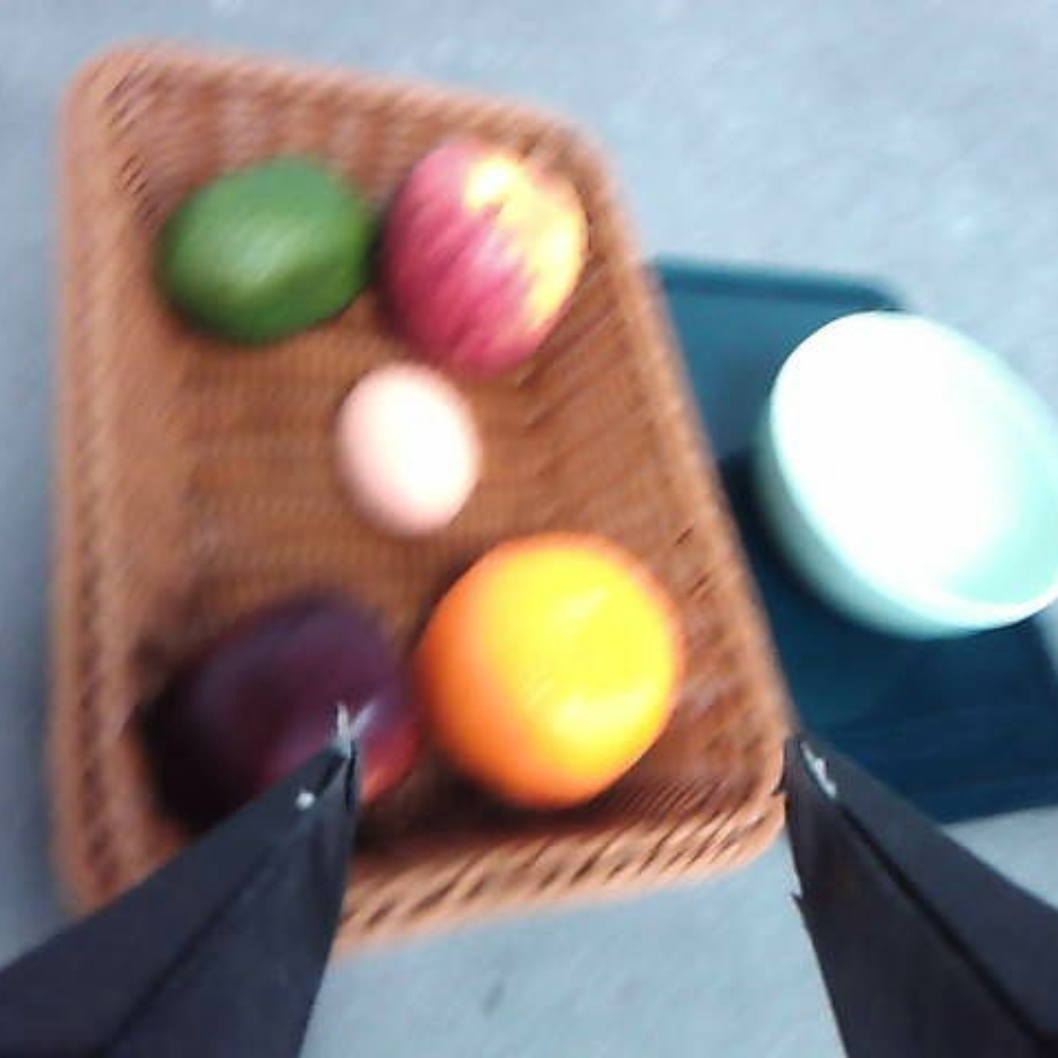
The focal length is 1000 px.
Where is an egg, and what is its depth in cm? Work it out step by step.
Location: (406, 448)
Edges: (387, 367), (429, 532)
Size in the image = sqrt((429 - 387)**2 + (532 - 367)**2) = 170 px
Real size ~ 5.8 cm
Depth = focal length * real size / size in the image = 1000 * 5.8 / 170 = 34.1 cm
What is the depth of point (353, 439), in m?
0.333
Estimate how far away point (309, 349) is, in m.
0.375
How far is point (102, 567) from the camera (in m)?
0.252
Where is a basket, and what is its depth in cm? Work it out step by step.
Location: (111, 331)
Edges: (57, 492), (721, 504)
Size in the image = sqrt((721 - 57)**2 + (504 - 492)**2) = 664 px
Real size ~ 19.8 cm
Depth = focal length * real size / size in the image = 1000 * 19.8 / 664 = 29.8 cm
